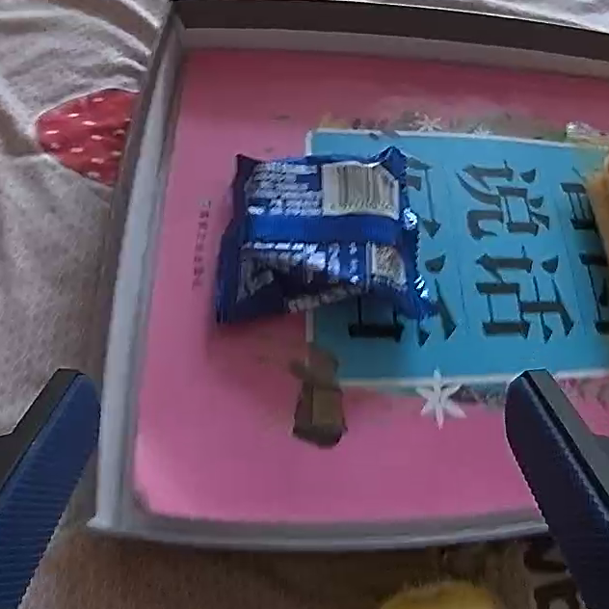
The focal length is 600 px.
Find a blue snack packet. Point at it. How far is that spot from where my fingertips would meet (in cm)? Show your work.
Where the fingertips would meet: at (306, 371), depth: about 13.1 cm
Blue snack packet: at (319, 231), depth: about 20.5 cm
Ahead = object depth - fingertip depth = 20.5 - 13.1 = 7.4 cm
Right of the fingertips: about 0.4 cm
Down from the fingertips: about -2.9 cm
Distance = sqrt(ahead^2 + right^2 + down^2) = sqrt(7.4^2 + 0.4^2 + (-2.9)^2) = 8.0 cm
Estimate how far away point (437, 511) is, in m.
0.18
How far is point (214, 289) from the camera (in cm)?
21.5
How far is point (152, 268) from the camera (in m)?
0.22
